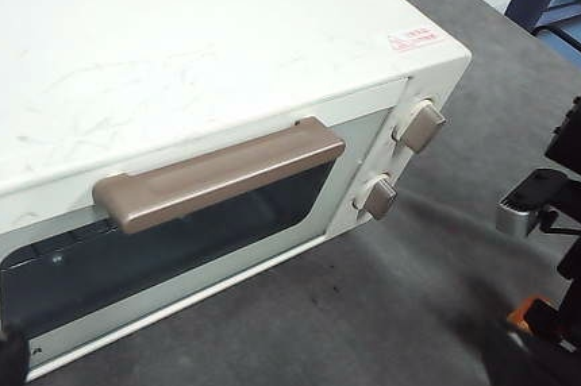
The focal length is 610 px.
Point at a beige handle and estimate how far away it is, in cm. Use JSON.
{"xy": [153, 197], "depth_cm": 26.7}
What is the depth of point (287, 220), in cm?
45.8
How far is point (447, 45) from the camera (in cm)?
40.9
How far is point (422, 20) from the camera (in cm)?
42.4
